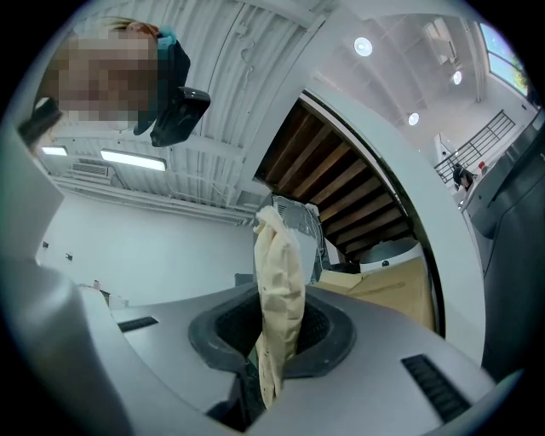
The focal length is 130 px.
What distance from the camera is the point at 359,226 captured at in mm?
1860

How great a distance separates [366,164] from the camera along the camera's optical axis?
3.859ft

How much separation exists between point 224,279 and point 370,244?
2716 millimetres

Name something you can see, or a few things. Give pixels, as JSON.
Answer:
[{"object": "cream paper packet", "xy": [278, 264]}]

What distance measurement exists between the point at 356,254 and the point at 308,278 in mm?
1831

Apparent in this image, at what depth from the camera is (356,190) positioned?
151.1 centimetres

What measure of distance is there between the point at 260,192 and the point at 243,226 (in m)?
1.135

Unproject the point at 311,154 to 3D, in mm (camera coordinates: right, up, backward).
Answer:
(451, 780, -1437)

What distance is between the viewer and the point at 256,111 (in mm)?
1239

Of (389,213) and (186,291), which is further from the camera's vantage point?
(186,291)

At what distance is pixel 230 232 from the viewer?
2793mm

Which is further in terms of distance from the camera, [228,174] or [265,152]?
[228,174]

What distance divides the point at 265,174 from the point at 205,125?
111.5 centimetres

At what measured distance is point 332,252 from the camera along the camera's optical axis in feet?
7.440

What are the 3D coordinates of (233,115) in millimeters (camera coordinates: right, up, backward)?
(-487, 1248, -1270)

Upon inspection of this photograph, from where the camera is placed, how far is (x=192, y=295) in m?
1.872

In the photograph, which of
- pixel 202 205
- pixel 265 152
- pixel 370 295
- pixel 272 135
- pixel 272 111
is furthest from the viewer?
pixel 202 205

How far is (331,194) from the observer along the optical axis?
166.1cm
